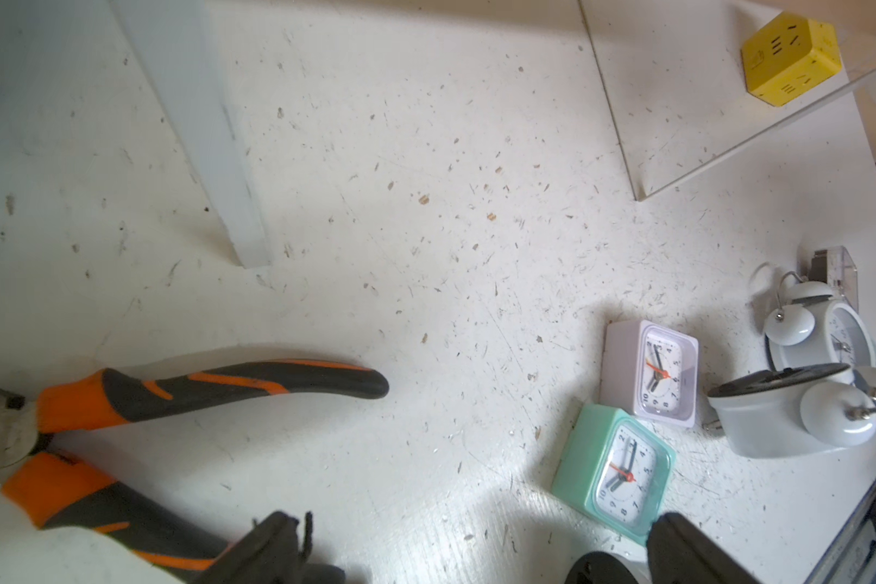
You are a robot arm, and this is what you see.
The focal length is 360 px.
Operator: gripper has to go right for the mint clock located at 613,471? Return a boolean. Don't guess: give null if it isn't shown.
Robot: True
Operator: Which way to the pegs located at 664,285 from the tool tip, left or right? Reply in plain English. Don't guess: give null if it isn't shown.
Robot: null
